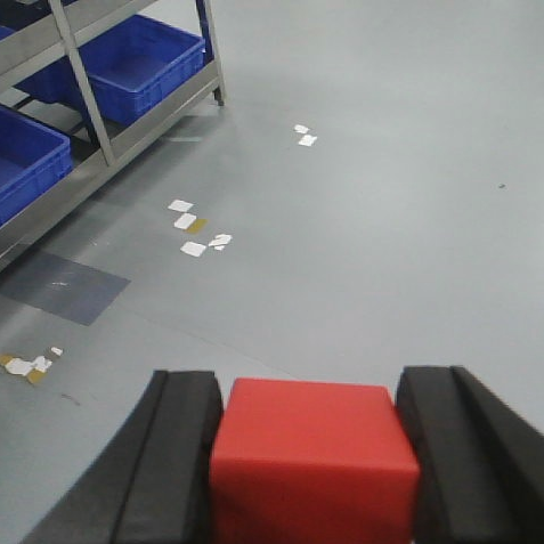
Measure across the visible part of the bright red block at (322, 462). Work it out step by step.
True size ~ 3.6 cm
Endpoints: (210, 462), (417, 462)
Size in the image = 417 - 210 = 207 px
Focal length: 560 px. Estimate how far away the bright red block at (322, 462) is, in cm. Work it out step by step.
Distance from the camera = focal length * true size / size in the image = 560 * 3.6 / 207 = 9.7 cm
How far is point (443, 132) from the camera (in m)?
1.920
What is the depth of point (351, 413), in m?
0.111
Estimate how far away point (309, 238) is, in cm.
158.9
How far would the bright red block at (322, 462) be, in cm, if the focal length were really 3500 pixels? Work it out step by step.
Distance from the camera = focal length * true size / size in the image = 3500 * 3.6 / 207 = 60.9 cm
